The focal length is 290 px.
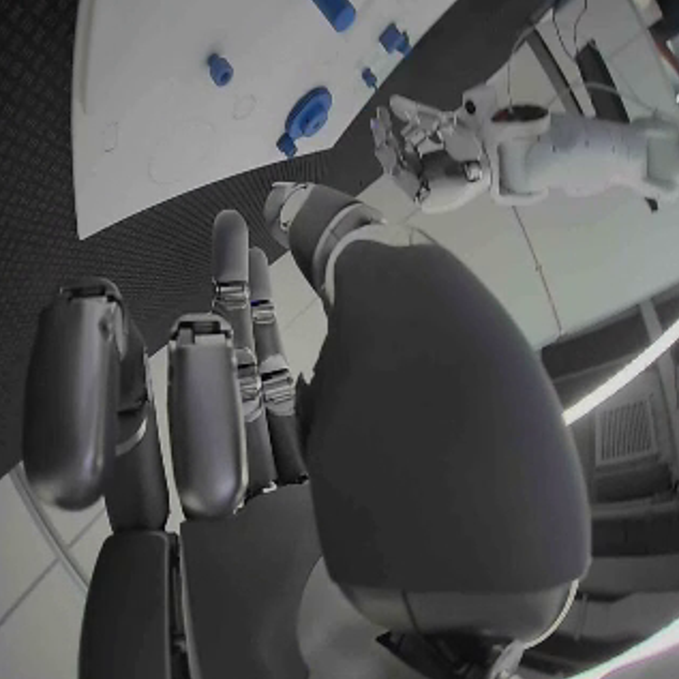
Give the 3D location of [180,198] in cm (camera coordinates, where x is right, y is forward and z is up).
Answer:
(-17.0, 26.5, 12.0)

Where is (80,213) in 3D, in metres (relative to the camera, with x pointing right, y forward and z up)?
(-0.195, 0.153, 0.073)

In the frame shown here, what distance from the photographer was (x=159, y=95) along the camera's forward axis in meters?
0.135

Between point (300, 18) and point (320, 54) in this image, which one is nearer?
point (300, 18)

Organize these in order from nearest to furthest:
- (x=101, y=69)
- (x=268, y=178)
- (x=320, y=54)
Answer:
(x=101, y=69), (x=320, y=54), (x=268, y=178)

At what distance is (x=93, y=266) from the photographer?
219 mm

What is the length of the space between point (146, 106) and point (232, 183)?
197 mm

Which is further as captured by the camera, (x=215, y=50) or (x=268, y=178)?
(x=268, y=178)

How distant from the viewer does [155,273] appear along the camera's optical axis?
357mm

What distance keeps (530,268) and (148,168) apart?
1596mm

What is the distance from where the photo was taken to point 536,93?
39.00 inches

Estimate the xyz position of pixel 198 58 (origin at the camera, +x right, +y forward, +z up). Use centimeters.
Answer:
(-8.9, 13.3, 14.1)

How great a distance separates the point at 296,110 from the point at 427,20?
0.648 ft

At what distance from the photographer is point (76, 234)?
16.8 centimetres

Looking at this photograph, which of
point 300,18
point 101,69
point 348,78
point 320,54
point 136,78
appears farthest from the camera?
point 348,78

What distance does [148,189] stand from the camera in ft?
0.675

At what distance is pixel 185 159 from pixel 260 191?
0.212m

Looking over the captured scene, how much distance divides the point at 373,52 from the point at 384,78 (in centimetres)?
9.5

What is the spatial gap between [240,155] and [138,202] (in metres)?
0.122

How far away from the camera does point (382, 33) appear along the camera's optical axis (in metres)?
0.234

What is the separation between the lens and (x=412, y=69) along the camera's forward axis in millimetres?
392

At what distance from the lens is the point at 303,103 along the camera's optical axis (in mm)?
265

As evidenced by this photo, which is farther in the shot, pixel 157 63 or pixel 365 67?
pixel 365 67
